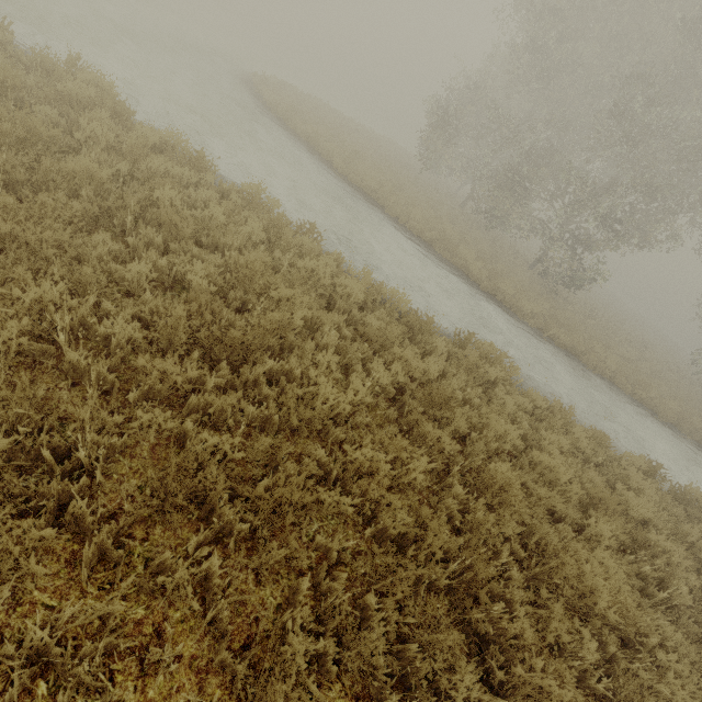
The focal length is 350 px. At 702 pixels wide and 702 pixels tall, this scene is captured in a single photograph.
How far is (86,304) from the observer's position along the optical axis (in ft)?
11.4

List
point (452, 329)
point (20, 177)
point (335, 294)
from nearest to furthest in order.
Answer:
1. point (20, 177)
2. point (335, 294)
3. point (452, 329)

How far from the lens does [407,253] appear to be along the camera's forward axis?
12594 mm

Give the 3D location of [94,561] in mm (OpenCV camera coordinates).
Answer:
(-1800, 1476, 2467)

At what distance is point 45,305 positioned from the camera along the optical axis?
11.5ft

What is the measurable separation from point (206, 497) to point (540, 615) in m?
3.77

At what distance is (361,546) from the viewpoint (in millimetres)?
3625

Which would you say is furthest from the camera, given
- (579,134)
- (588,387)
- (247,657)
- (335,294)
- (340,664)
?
(579,134)

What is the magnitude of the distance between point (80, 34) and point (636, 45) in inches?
904

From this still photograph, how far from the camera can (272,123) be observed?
1585 cm

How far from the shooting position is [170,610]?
8.27ft

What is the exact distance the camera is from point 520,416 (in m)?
6.89

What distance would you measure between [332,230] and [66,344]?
7976mm

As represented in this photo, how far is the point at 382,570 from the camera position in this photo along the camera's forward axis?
3.44 meters

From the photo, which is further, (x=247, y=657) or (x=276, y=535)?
(x=276, y=535)

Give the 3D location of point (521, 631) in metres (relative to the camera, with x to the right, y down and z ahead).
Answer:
(1.72, 2.82, 3.54)

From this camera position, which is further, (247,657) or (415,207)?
(415,207)

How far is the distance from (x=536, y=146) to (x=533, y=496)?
21.4m

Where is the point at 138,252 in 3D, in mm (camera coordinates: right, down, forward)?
(-2794, -1292, 4621)

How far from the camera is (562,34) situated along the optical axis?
53.4ft

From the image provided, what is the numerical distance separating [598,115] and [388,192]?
959 cm

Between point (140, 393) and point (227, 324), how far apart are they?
1.44 m

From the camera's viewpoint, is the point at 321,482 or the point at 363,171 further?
the point at 363,171
